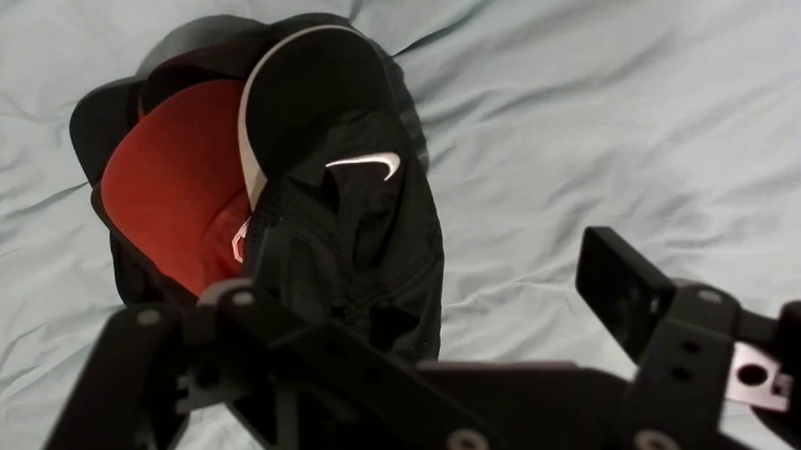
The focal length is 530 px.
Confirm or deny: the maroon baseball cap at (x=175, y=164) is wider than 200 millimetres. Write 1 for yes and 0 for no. 0
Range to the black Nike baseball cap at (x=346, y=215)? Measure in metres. It's about 0.339 metres away.
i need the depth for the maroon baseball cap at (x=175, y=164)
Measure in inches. Depth: 12.7 inches.
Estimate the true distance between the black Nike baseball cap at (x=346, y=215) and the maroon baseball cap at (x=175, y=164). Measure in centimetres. About 11.0 centimetres apart.
